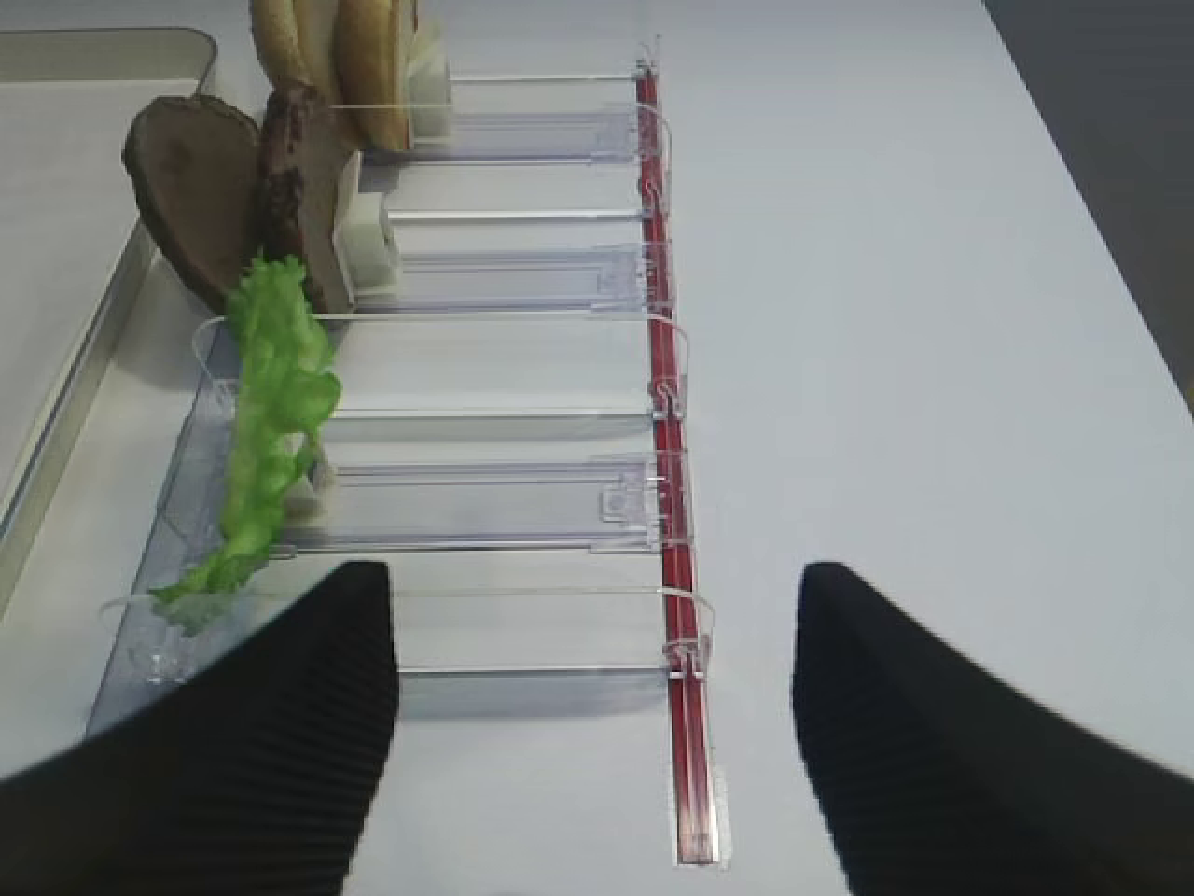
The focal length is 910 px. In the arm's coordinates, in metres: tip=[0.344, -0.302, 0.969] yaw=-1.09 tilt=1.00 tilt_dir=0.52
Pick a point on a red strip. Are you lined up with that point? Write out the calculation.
Red strip: at (685, 691)
Where the gripper would land if lowered straight down: (631, 858)
Gap right in the picture ≈ 0.018 m
Gap up in the picture ≈ 0.048 m
Picture right, in the arm's axes = (cos(yaw), sin(yaw)) = (cos(-1.09), sin(-1.09)) = (0.462, -0.887)
Picture up, in the arm's axes = (-sin(yaw), cos(yaw)) = (0.887, 0.462)
Move = gap right * picture right + gap up * picture up = 0.018 * (0.462, -0.887) + 0.048 * (0.887, 0.462) = (0.051, 0.006) m
Target = tip + move = (0.344, -0.302) + (0.051, 0.006) = (0.395, -0.296) m
Length of the move = sqrt(0.051^2 + 0.006^2) = 0.051 m
Lined up (within 0.02 m)? 0.051 >= 0.02, so no
